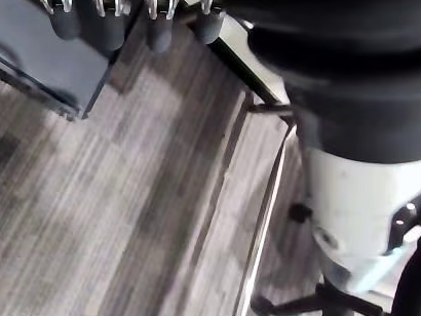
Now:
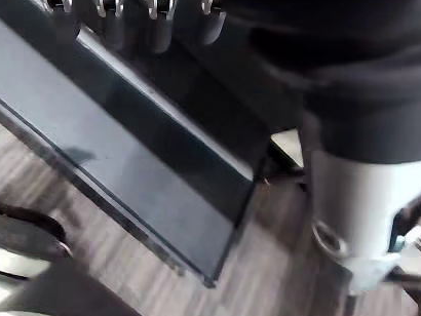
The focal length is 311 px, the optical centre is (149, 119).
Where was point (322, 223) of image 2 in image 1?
on the gripper
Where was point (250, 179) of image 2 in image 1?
[125, 13]
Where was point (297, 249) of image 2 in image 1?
[188, 93]
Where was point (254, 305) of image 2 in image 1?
[146, 141]
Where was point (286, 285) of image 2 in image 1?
[177, 123]
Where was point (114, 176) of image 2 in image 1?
out of view
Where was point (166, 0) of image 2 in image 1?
on the gripper
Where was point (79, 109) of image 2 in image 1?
out of view
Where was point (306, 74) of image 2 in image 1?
on the gripper
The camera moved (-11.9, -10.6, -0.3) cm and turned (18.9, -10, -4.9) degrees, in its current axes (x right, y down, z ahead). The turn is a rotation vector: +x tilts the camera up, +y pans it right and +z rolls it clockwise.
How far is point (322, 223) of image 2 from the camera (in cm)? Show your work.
Same point in image 1: it moves with the camera, so can't triangulate
Depth by eye ≈ 9.8 cm
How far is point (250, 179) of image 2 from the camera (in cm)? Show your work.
Same point in image 1: (125, 13)
Lens distortion: small
Corrected for the turn = (125, 13) rotated by (-18.9, 10, 4.9) degrees = (184, 120)
Disparity in x = 184 − 250 = -66 px
Pixels from centre = 184 − 149 = 35 px
Depth = (focal length × move right − pixels from centre × move ahead) ÷ disparity = (311 × (-11.9) − 35 × (-0.3)) ÷ (-66) = (-3700.9 − (-10.5)) ÷ (-66) = -3690.4 ÷ (-66) = 55.9 cm
